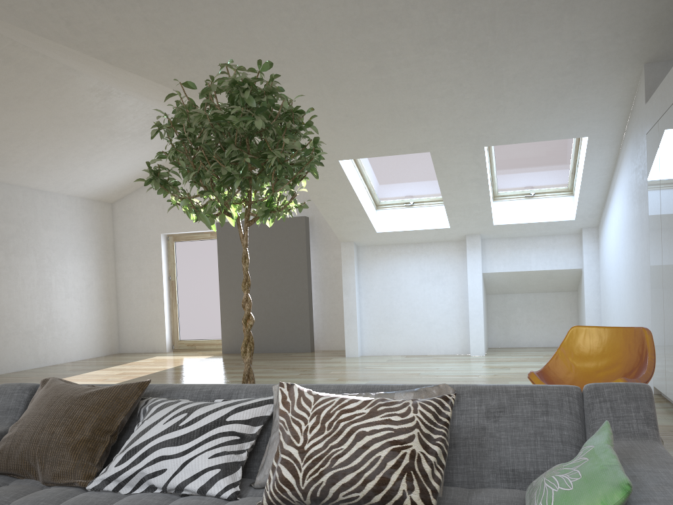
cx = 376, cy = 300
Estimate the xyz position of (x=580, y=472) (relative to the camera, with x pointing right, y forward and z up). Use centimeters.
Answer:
(48, 137, -40)

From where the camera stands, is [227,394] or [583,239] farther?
[583,239]

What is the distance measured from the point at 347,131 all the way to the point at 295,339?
4420mm

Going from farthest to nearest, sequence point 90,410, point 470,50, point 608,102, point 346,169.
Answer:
point 346,169 > point 608,102 > point 470,50 > point 90,410

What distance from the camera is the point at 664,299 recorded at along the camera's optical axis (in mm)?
4594

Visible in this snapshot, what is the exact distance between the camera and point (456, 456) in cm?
185

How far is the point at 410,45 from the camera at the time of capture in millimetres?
4939

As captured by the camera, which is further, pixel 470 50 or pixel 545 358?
pixel 545 358

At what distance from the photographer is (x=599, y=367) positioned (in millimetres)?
3720

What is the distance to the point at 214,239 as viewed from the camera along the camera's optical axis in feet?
34.5

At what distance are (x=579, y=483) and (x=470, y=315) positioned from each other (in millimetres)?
6995

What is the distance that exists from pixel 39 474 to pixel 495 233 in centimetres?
697

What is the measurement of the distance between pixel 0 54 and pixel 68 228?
4079 mm

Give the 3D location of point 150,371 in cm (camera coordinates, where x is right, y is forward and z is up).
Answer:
(-312, 804, -97)

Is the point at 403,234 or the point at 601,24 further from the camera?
the point at 403,234

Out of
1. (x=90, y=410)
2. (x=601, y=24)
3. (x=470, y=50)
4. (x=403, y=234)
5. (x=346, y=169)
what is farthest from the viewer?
(x=403, y=234)

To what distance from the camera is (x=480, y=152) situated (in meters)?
6.36

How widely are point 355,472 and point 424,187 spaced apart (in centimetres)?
661

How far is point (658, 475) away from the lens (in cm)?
142

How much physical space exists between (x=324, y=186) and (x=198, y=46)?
8.01ft

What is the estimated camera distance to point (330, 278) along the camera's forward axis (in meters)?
9.81

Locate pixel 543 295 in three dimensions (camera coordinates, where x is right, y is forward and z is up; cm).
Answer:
(257, 900, 8)

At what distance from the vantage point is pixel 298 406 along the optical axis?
174 centimetres
